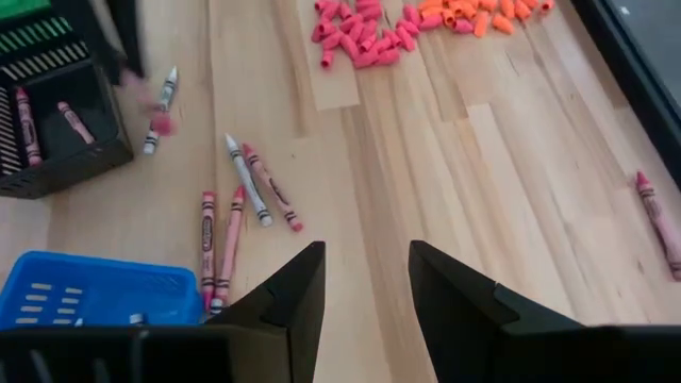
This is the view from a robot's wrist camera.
Is the magenta crayon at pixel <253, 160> inside a full-height crop that spans from the image's right edge to the gripper?
Answer: no
To move the blue basket at pixel <65, 287> farther from the frame's centre, would a right or left pan of the camera help?
Answer: right
